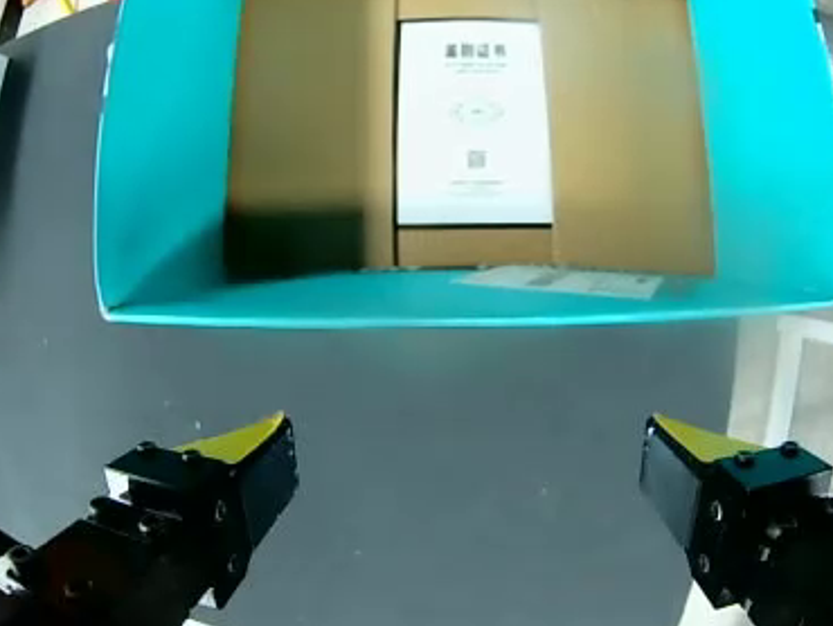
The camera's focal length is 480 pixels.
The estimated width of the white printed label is 11.3cm.
